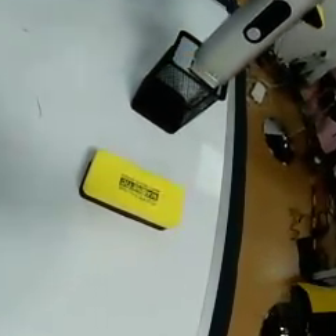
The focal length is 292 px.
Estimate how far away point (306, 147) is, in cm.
204.2
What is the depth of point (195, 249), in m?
0.331
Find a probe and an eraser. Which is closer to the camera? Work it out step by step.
Probe: at (271, 18), depth: about 22.4 cm
Eraser: at (133, 189), depth: about 29.8 cm
Comparison: 22.4 < 29.8
Closer to the camera: probe
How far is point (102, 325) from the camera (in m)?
0.253
